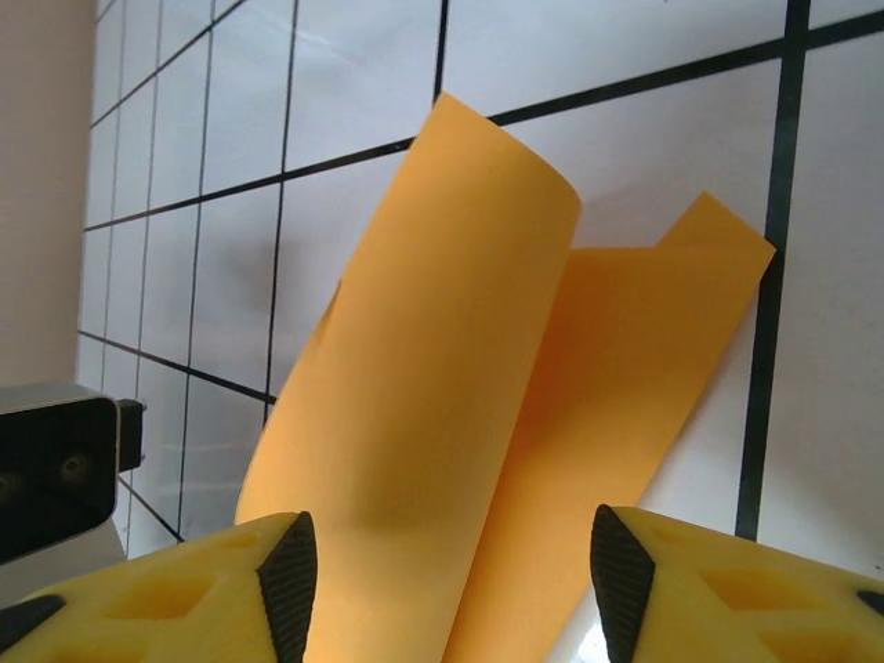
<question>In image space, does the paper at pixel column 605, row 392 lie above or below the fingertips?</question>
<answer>above</answer>
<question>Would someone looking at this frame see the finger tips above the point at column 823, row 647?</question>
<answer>yes</answer>
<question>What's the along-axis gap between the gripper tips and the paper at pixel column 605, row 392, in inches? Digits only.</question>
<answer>1.5</answer>
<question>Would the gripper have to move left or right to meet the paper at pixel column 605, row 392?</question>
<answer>right</answer>
